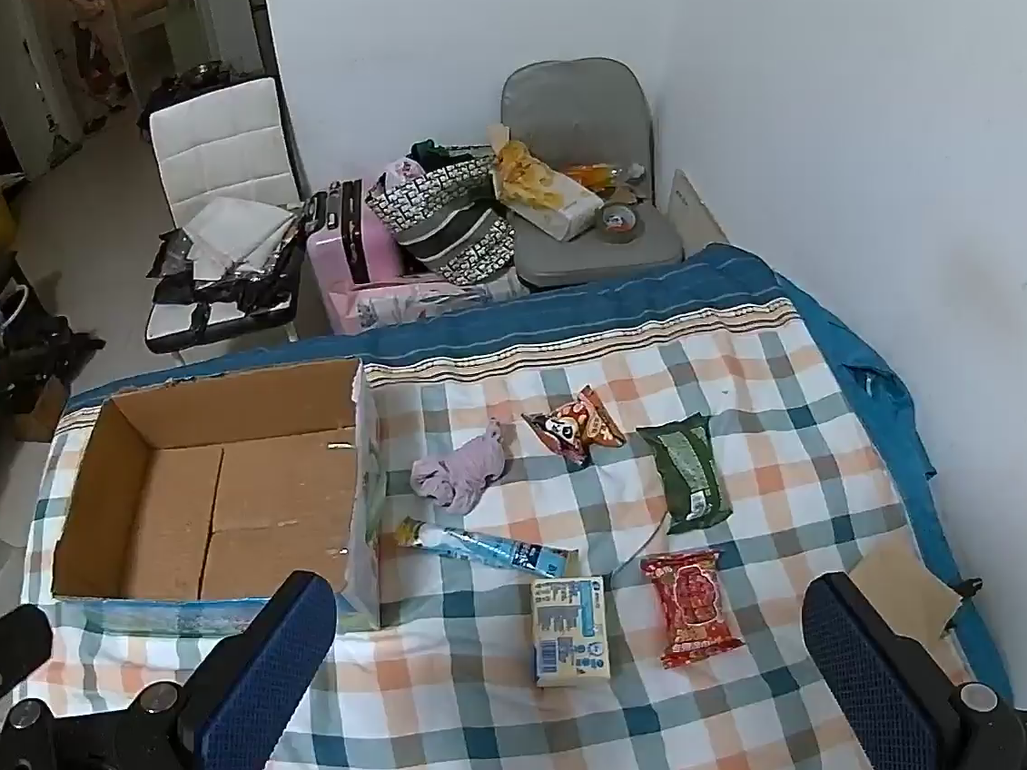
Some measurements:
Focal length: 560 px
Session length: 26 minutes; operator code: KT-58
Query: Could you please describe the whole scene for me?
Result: A checked cloth with a blue border covers a flat surface, holding an open cardboard box, several colourful packets, a small yellowish box and a crumpled purple cloth. Behind it are two chairs with items on them, and a pink suitcase and a patterned bag between them. Dark gripper fingers reach in from the lower edge of the view.
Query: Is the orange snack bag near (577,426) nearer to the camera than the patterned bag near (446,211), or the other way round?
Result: orange snack bag
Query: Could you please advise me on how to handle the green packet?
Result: Please grip it gently so that whatever is inside doesn't get crushed.
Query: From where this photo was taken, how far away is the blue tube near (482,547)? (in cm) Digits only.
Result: 50.6
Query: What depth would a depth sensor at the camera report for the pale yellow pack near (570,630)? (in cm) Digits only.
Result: 44.2
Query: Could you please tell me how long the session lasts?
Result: 26 minutes
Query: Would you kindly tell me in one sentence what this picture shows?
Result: It shows a gripper's view of packets, a cloth and an open cardboard box laid out on a checked cover in a room with chairs.
